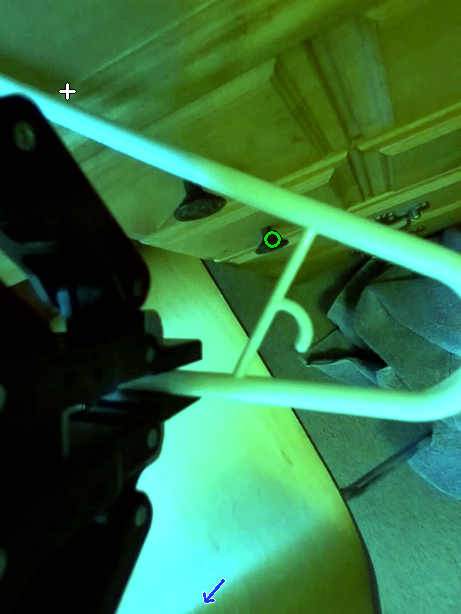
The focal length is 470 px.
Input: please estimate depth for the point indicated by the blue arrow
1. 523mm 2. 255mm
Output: 1. 523mm
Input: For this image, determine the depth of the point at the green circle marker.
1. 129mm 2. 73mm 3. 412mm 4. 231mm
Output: 3. 412mm
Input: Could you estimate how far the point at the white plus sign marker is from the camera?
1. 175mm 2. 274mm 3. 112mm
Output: 1. 175mm
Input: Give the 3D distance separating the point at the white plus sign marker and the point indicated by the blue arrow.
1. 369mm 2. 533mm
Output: 2. 533mm
